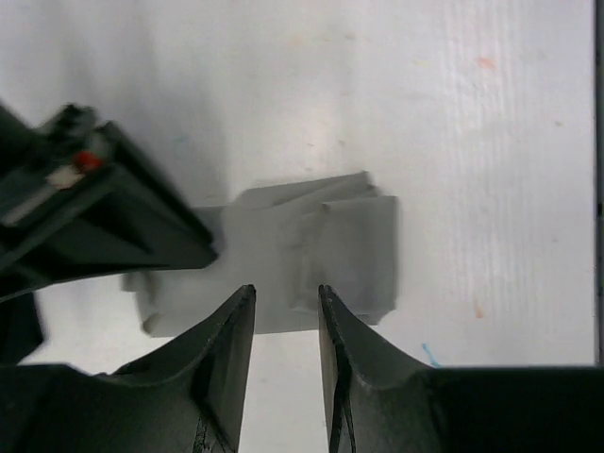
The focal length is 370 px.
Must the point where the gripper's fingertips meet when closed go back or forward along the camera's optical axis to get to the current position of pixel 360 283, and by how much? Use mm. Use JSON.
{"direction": "forward", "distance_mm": 65}

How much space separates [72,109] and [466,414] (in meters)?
0.202

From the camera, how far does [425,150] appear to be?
19.7 centimetres

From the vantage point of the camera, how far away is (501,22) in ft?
0.592

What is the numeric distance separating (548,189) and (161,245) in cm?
20.2

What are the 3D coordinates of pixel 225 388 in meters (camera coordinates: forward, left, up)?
(0.083, 0.019, -0.036)

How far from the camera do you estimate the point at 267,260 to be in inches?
8.92

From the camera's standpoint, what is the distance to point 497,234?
193 mm

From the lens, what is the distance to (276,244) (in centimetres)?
22.4

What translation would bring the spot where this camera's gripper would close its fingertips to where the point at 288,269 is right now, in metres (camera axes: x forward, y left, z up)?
(0.075, 0.004, 0.000)

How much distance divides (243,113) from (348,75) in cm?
6.5

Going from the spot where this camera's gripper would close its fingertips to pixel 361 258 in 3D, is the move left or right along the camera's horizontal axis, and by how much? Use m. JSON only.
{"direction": "right", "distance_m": 0.039}

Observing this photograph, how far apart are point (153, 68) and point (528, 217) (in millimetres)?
235

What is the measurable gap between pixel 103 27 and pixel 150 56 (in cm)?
3.9

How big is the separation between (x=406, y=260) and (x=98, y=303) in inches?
8.51

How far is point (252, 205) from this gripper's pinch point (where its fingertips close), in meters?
0.090

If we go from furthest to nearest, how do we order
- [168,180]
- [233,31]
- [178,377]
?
1. [168,180]
2. [233,31]
3. [178,377]

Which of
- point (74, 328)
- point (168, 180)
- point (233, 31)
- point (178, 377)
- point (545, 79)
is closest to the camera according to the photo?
point (178, 377)

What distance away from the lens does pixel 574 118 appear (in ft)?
0.585

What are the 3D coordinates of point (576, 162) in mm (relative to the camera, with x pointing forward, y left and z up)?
(181, -133, 33)

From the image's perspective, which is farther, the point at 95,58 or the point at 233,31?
the point at 95,58

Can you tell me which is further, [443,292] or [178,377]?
[443,292]

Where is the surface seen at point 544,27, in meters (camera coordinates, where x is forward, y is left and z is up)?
(0.177, -0.115, 0.098)

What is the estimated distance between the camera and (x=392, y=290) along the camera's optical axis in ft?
0.691

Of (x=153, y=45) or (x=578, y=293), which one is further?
(x=153, y=45)

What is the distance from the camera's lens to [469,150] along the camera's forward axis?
0.192m

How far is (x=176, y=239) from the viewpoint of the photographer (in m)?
0.197
